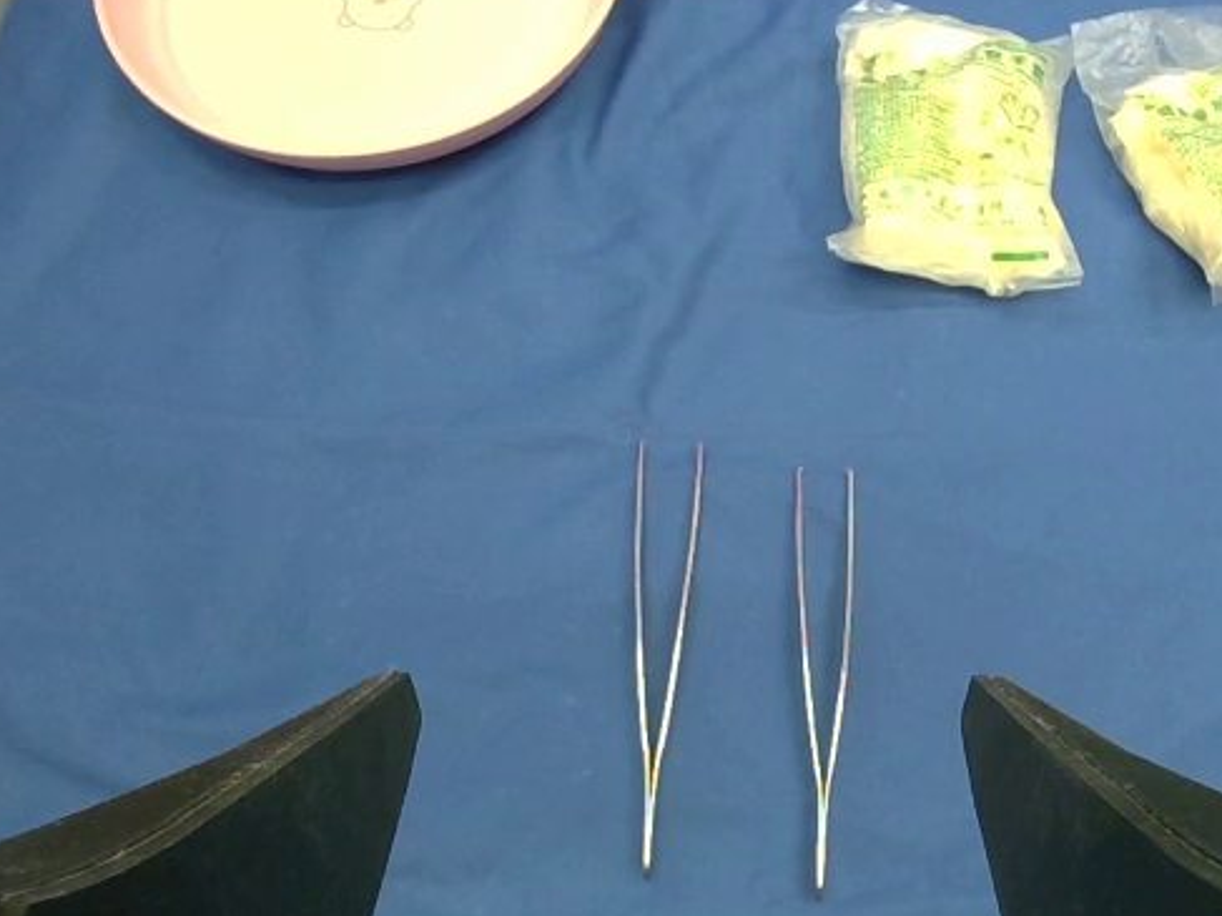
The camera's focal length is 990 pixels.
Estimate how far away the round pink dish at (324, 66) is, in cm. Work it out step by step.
Actual size ≈ 16.9 cm
Edge pixels: (121, 67), (575, 67)
Size in the image = 575 − 121 = 454 px
Distance = focal length × actual size / size in the image = 990 × 16.9 / 454 = 36.9 cm
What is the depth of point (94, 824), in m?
0.090
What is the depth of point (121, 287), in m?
0.352
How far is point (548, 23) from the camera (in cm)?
38.5
